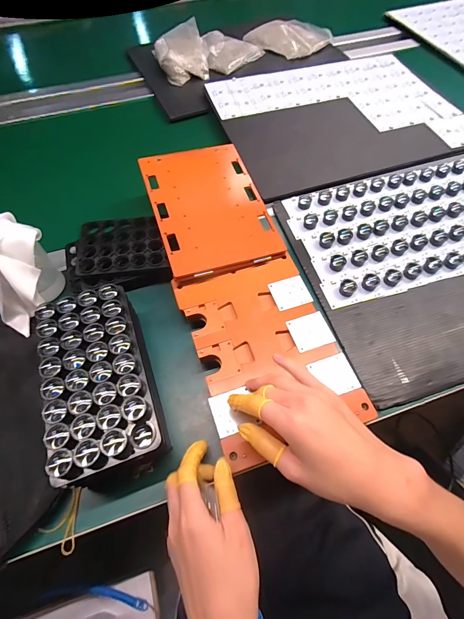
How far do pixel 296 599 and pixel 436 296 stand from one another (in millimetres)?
428

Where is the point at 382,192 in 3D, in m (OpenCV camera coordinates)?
(0.258, -0.200, 0.553)

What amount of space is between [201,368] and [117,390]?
0.127 m

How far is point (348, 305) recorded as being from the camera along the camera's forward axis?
1.465 ft

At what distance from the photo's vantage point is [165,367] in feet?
1.362

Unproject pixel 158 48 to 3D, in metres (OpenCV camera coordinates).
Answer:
(-0.169, -0.600, 0.740)

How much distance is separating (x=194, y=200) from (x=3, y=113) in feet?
1.869

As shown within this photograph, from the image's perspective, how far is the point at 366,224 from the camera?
0.495 m

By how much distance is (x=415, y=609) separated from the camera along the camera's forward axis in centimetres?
37.5

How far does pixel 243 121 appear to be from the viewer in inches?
26.04

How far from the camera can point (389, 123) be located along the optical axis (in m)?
0.637

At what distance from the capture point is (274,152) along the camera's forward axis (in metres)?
0.690

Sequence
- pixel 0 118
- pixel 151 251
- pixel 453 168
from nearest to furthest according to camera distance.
pixel 151 251 < pixel 453 168 < pixel 0 118

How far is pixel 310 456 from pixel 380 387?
0.177 metres

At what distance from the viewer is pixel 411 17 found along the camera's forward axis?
34.44 inches

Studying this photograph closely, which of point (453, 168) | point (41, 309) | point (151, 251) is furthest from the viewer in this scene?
point (453, 168)

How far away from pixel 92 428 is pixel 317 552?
0.336m

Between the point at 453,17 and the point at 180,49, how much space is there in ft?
2.515

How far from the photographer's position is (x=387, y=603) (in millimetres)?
381

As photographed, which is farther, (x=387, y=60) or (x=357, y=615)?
(x=387, y=60)

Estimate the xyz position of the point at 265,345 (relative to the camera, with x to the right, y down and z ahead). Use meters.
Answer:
(0.041, 0.044, 0.390)

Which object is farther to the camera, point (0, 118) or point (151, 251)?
point (0, 118)
